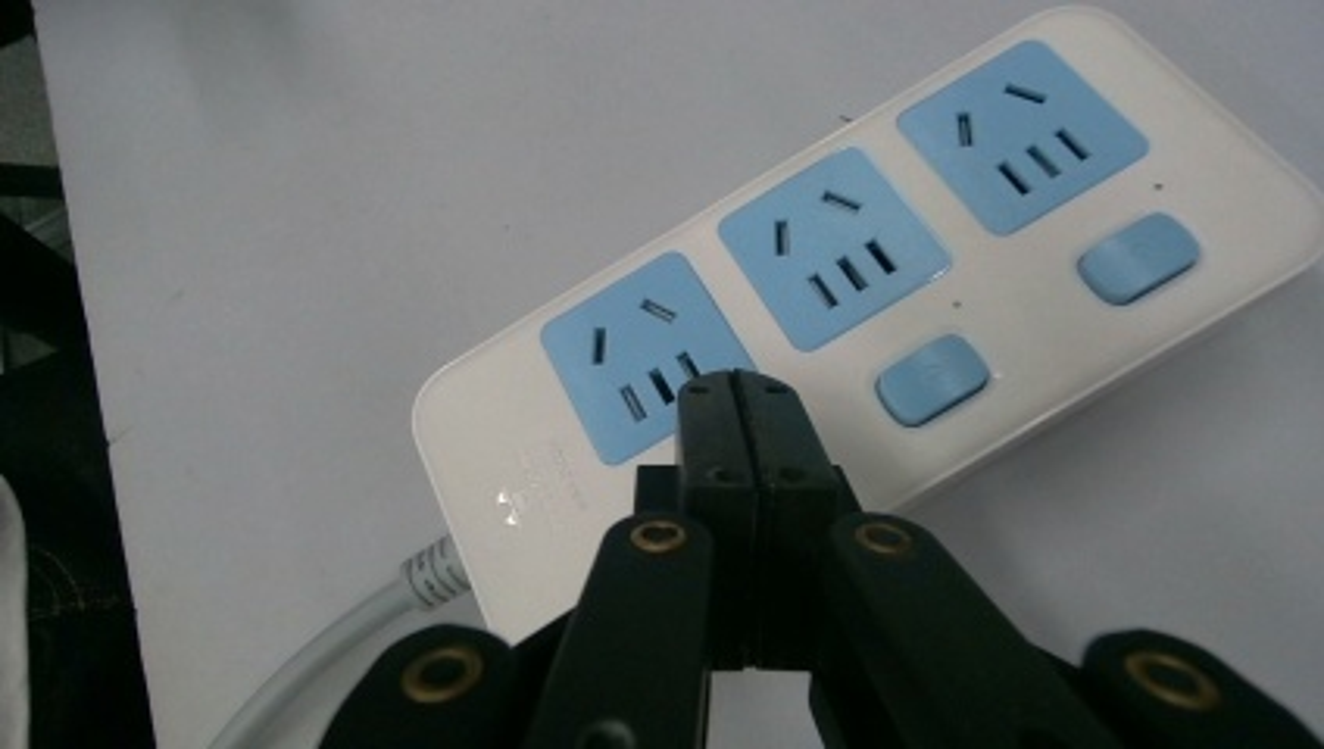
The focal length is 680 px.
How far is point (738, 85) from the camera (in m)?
0.184
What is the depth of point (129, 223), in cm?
22.2
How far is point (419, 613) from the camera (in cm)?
15.8
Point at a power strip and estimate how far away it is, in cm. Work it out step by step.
Pixel: (1035, 220)
Opposite edges: (464, 557), (1221, 113)
Size in the image = sqrt((1221 - 464)^2 + (557 - 113)^2) = 878 px
Real size: about 16.3 cm
Depth = focal length * real size / size in the image = 680 * 16.3 / 878 = 12.6 cm
